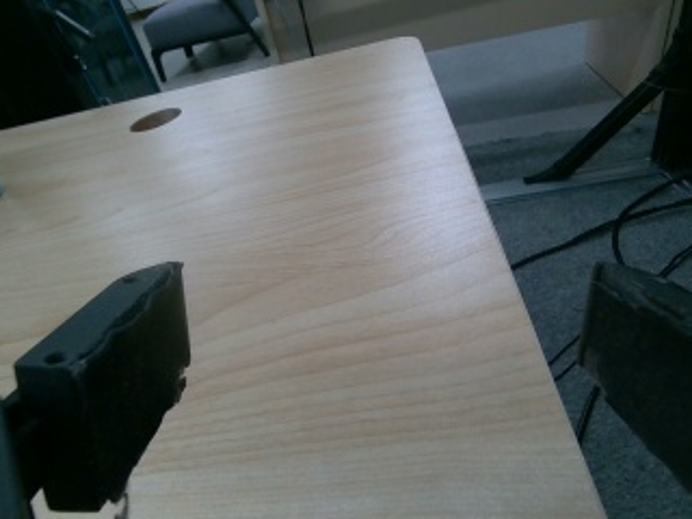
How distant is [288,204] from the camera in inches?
10.23

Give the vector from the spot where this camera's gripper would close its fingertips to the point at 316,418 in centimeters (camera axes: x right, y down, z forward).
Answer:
(-1.8, 4.5, 3.9)

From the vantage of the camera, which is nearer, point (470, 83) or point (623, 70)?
point (623, 70)

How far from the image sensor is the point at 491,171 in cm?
146.2

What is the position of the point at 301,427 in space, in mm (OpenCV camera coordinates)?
(-14, 53, 150)

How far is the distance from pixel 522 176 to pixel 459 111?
0.548 m

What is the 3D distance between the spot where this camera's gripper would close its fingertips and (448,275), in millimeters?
83

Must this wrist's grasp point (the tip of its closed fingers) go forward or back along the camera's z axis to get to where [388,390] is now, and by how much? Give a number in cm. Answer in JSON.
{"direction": "forward", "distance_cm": 4.1}

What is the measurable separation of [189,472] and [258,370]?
0.131 feet

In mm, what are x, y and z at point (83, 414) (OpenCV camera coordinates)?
(-35, 21, 62)

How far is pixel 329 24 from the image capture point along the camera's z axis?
4.625 ft

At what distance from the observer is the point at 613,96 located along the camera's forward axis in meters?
1.679

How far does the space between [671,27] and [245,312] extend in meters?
1.721

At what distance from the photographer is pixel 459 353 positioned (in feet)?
0.520

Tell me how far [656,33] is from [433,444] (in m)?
1.769

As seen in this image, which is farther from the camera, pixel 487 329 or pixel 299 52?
pixel 299 52

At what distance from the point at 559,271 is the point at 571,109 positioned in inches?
34.19

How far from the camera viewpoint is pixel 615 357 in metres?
0.082

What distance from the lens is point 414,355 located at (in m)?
0.162

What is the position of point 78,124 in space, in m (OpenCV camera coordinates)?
(-0.274, -0.139, 0.479)

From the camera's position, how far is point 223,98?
1.429ft

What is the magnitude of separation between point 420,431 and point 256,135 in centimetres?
26.9

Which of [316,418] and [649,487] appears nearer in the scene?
[316,418]

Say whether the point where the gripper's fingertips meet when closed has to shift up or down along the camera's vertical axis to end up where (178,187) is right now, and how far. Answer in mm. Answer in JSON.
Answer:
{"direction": "up", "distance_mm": 54}

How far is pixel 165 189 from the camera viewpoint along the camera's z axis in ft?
1.016

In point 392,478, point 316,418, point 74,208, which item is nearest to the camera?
point 392,478

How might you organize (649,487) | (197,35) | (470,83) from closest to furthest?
(649,487), (470,83), (197,35)
